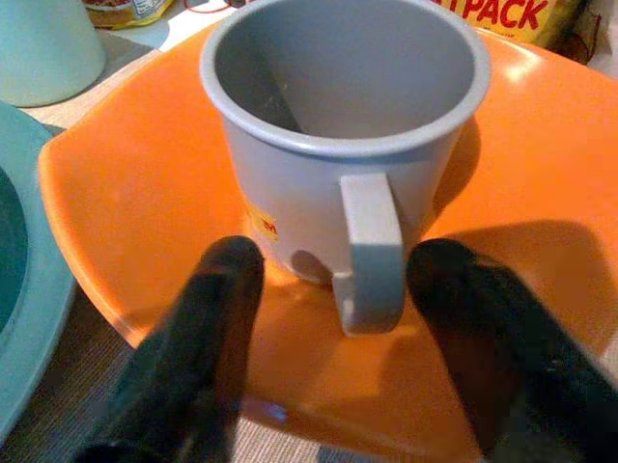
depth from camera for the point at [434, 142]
9.3 centimeters

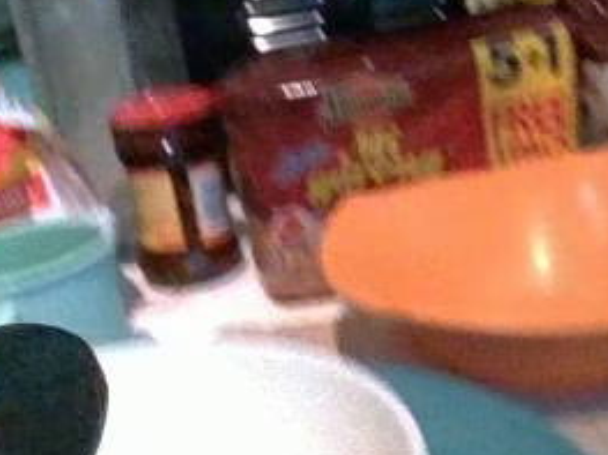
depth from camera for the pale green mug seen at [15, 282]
36.3 centimeters

